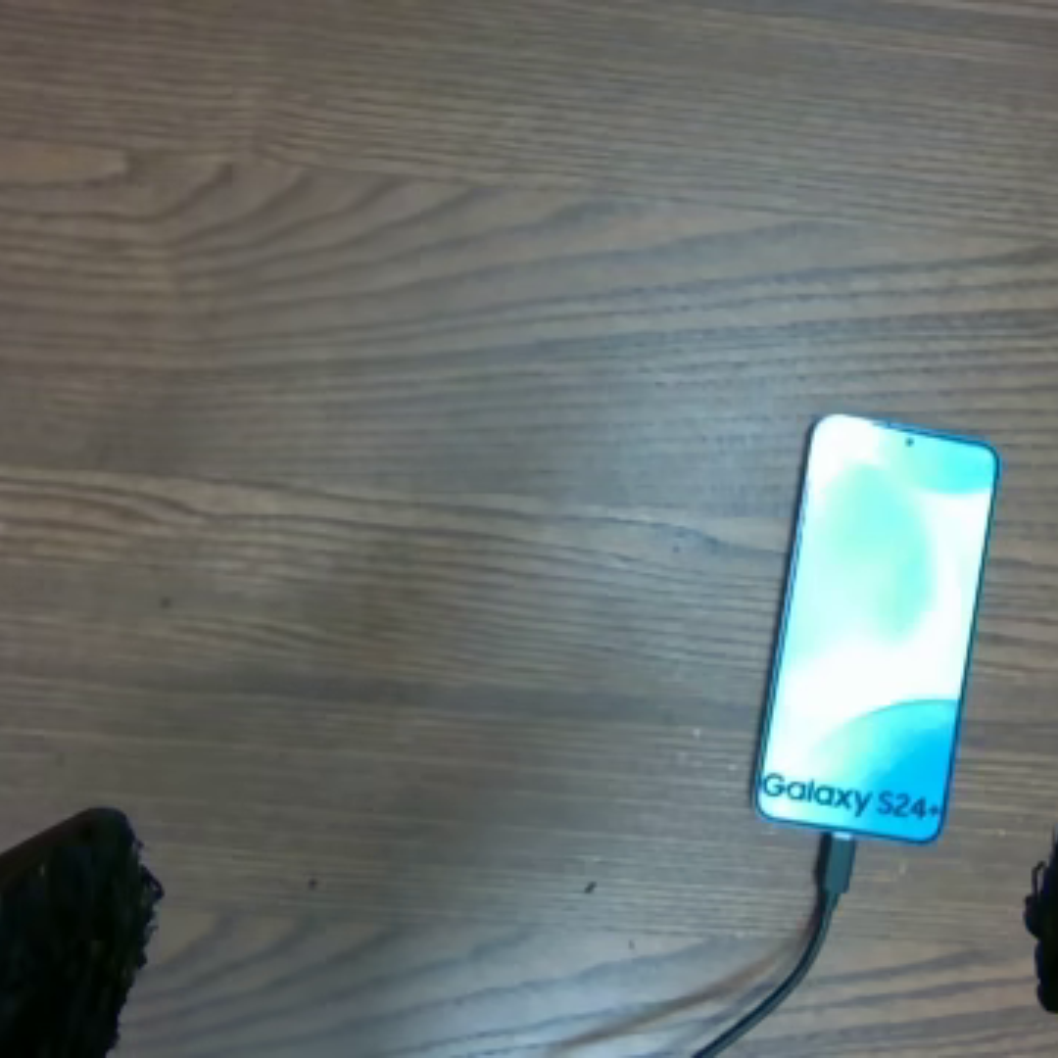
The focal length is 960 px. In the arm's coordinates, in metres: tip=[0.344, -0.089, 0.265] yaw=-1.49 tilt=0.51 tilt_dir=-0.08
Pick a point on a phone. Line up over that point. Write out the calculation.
Phone: pixel (874, 662)
Spot straight below the gripper: (543, 653)
Gap right in the picture ~ 0.127 m
Gap up in the picture ~ -0.002 m
Picture right, in the arm's axes = (cos(yaw), sin(yaw)) = (cos(-1.49), sin(-1.49)) = (0.081, -0.997)
Picture up, in the arm's axes = (-sin(yaw), cos(yaw)) = (0.997, 0.081)
Move = gap right * picture right + gap up * picture up = 0.127 * (0.081, -0.997) + (-0.002) * (0.997, 0.081) = (0.008, -0.127) m
New position = tip + move = (0.344, -0.089) + (0.008, -0.127) = (0.352, -0.216) m
Length of the move = sqrt(0.008**2 + (-0.127)**2) = 0.127 m
Lined up before moving (within 0.02 m)? 0.127 >= 0.02, so no
